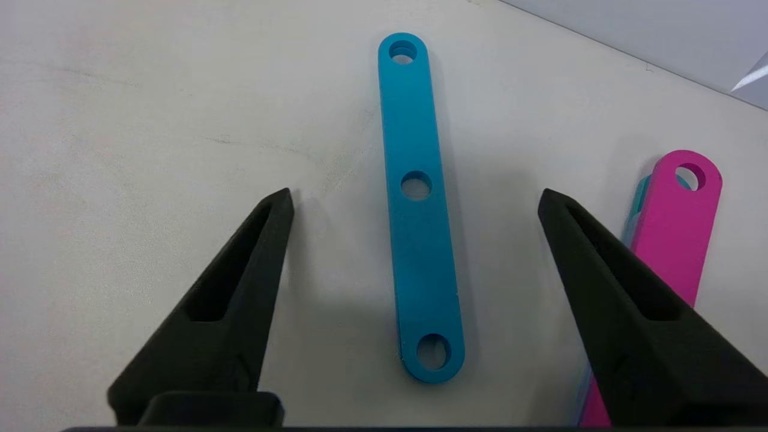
Taking its longest dimension, the loose blue bar at column 420, row 240 measures about 0.116m.
Between the loose blue bar at column 420, row 240 and the pink bar at column 671, row 240, the distance is 0.074m.
The camera is separated from the loose blue bar at column 420, row 240 by 0.119m.
